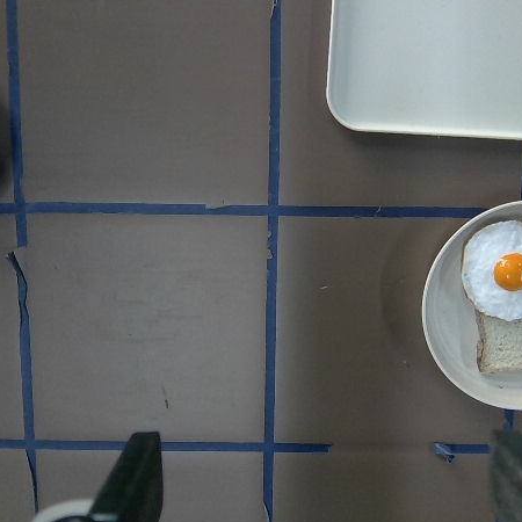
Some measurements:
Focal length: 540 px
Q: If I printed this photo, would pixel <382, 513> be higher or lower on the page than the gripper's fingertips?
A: lower
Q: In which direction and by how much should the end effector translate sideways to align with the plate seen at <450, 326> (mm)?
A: 151 millimetres right
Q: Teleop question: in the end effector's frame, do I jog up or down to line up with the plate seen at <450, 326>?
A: down
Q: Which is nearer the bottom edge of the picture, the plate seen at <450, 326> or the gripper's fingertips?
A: the gripper's fingertips
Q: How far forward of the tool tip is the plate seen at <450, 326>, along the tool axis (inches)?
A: 14.1 inches
